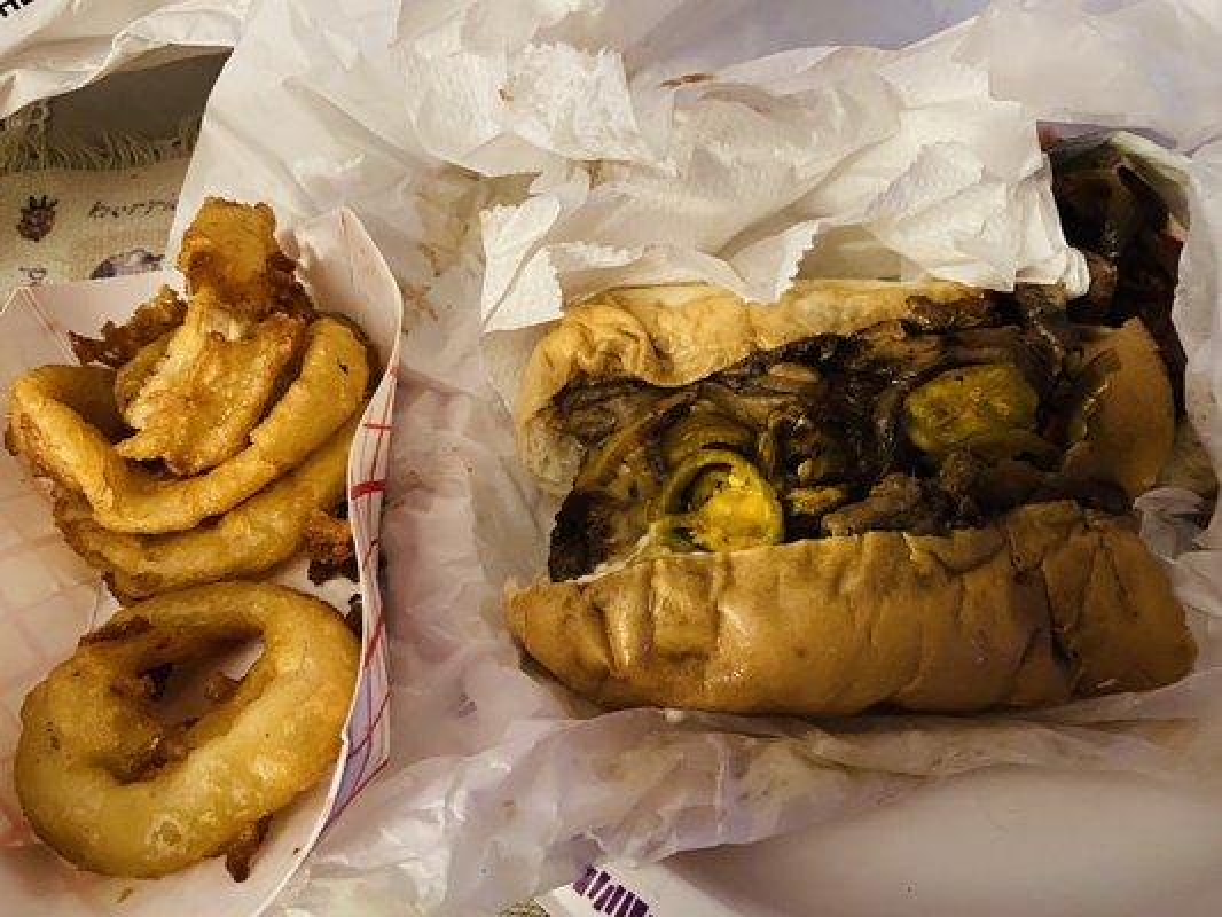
Prompt: Would a 8 cm slot accommodate the cheesesteak sub sandwich at pixel (x=844, y=500) widthwise?
[1] Yes
[2] No
Response: [2]

Prompt: How far does the cheesesteak sub sandwich at pixel (x=844, y=500) sit from the onion ring at pixel (x=198, y=766)?
[1] 17.3 cm
[2] 161.7 cm
[3] 76.7 cm
[4] 36.4 cm
Response: [1]

Prompt: Estimate depth: the onion ring at pixel (x=198, y=766).
[1] 76.3 cm
[2] 51.0 cm
Response: [2]

Prompt: Please estimate the real-world length of the onion ring at pixel (x=198, y=766), taking its longest visible dimension.
[1] 26.3 cm
[2] 5.4 cm
[3] 9.2 cm
[4] 15.6 cm
Response: [3]

Prompt: distance from camera to the cheesesteak sub sandwich at pixel (x=844, y=500)?
[1] 20.3 cm
[2] 50.8 cm
[3] 32.1 cm
Response: [2]

